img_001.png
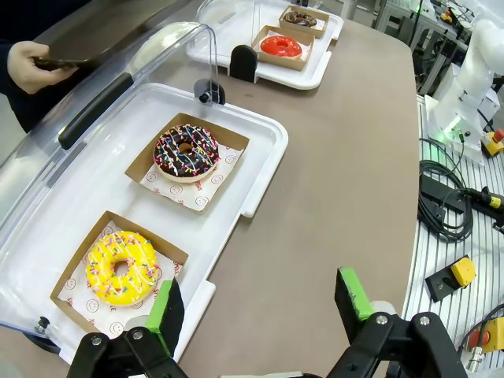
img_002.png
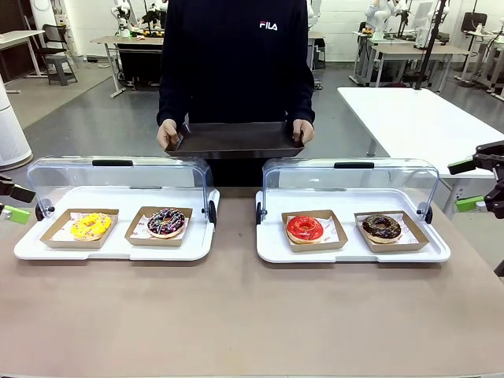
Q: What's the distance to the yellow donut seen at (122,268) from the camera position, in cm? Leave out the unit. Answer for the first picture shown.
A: 32.4
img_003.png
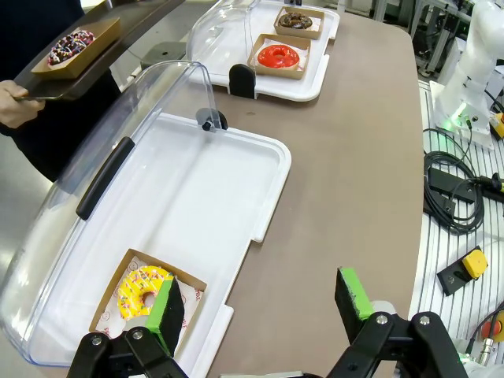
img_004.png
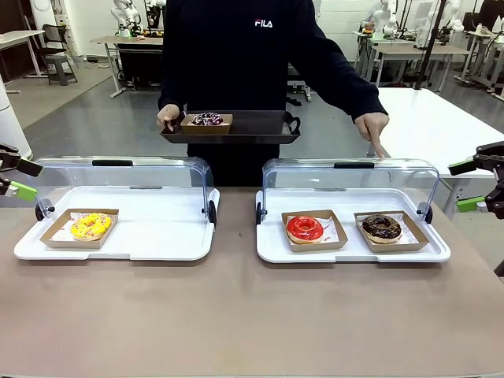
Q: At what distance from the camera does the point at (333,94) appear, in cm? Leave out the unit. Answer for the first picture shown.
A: 55.8
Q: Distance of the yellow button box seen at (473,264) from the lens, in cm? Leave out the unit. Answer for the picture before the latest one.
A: 47.9
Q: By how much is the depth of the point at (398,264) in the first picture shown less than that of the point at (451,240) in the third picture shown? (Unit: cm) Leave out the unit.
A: 17.9
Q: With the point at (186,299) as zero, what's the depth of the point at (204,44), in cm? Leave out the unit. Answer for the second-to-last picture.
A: 24.6
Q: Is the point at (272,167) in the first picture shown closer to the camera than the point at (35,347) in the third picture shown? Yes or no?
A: No
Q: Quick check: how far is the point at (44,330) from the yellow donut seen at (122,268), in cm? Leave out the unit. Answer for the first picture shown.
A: 13.1
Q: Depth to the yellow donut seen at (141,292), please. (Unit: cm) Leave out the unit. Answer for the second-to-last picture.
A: 34.9
